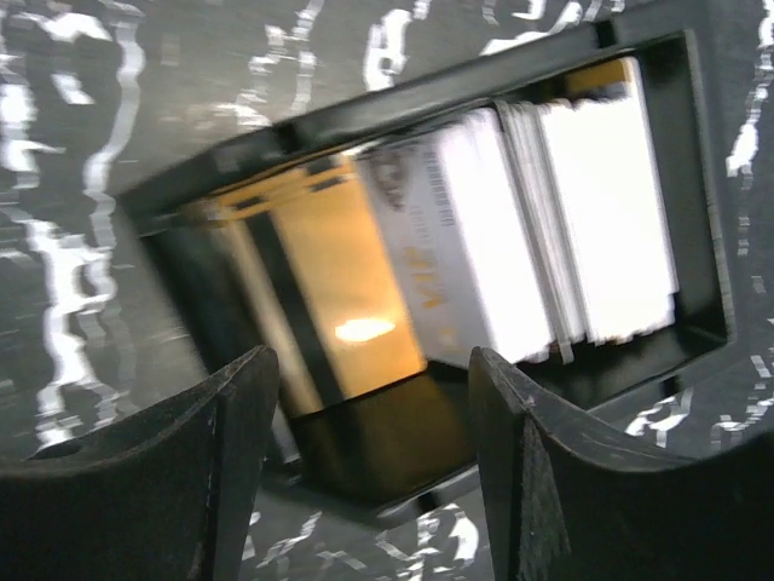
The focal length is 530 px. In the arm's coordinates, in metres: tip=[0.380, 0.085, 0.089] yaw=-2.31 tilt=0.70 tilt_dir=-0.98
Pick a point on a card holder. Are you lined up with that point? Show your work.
Card holder: pixel (231, 214)
Going straight down, the gripper lands at: (343, 310)
Offset right in the image ≈ -0.041 m
Offset up in the image ≈ 0.038 m
Image right, in the arm's axes = (cos(yaw), sin(yaw)) = (cos(-2.31), sin(-2.31)) = (-0.674, -0.739)
Image up, in the arm's axes = (-sin(yaw), cos(yaw)) = (0.739, -0.674)
Move = offset right × image right + offset up × image up = -0.041 × (-0.674, -0.739) + 0.038 × (0.739, -0.674) = (0.056, 0.005) m
Goal = tip + move = (0.380, 0.085) + (0.056, 0.005) = (0.436, 0.090) m
Length of the move = √(0.056² + 0.005²) = 0.056 m
Lined up (within 0.02 m)? 0.056 ≥ 0.02, so no
